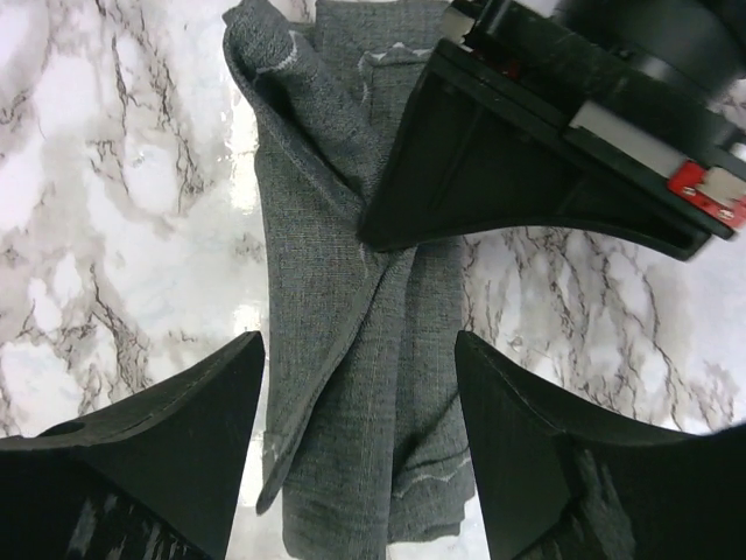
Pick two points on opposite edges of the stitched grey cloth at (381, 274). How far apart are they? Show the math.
Actual size ≈ 9.0 cm
Endpoints: (270, 282), (459, 270)
Size in the image = √((459 - 270)² + (282 - 270)²) = 189 px
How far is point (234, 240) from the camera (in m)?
0.228
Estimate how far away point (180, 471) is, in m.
0.087
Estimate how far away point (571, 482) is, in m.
0.061
